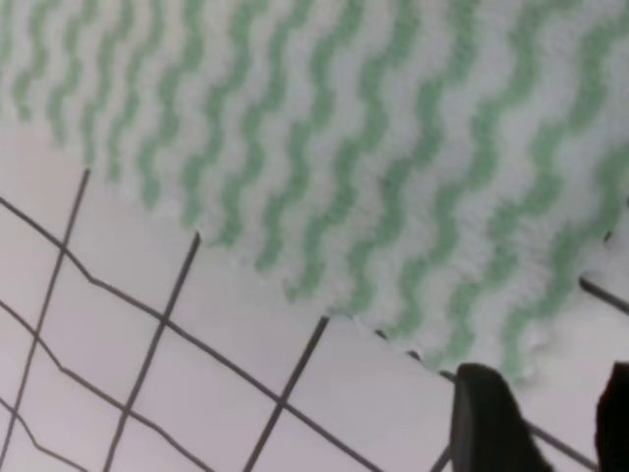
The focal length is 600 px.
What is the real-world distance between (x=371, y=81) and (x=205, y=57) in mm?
47

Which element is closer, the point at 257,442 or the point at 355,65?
the point at 355,65

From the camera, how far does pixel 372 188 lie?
14.6 cm

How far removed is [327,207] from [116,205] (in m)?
0.07

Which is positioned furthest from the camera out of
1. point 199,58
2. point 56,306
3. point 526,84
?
point 56,306

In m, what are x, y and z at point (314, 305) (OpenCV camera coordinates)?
(0.003, 0.014, 0.165)

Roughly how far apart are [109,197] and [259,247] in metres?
0.05

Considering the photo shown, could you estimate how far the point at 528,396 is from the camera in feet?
0.48

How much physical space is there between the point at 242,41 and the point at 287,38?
0.51 inches

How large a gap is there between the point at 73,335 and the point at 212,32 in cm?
11.4

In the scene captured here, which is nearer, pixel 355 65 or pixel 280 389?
pixel 355 65

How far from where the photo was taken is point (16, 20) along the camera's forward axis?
0.606ft

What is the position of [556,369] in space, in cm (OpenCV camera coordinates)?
(6.0, 2.7, 14.3)

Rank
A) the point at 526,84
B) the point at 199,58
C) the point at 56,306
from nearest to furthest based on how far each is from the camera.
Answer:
the point at 526,84 → the point at 199,58 → the point at 56,306

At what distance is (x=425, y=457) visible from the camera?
16.4 centimetres

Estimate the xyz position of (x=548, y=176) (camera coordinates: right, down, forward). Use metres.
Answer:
(0.053, -0.017, 0.130)

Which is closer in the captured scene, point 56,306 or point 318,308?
point 318,308

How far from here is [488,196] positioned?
0.443 ft

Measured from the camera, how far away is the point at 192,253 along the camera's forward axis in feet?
0.58

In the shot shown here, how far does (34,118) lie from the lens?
191 millimetres

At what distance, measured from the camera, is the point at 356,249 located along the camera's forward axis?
15.1cm

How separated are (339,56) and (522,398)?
94mm

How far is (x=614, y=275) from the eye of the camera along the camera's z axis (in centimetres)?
13.4
